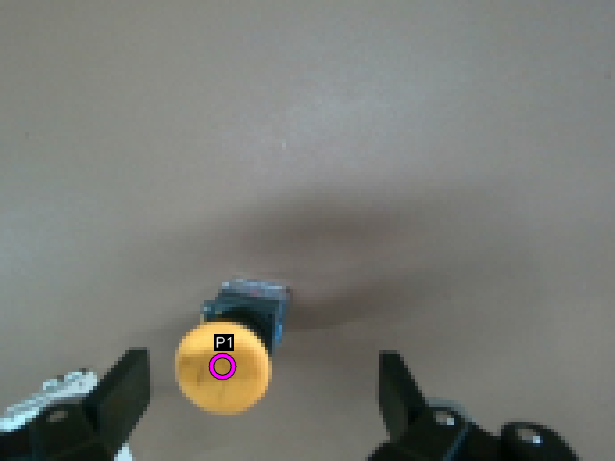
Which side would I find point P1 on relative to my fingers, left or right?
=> Left
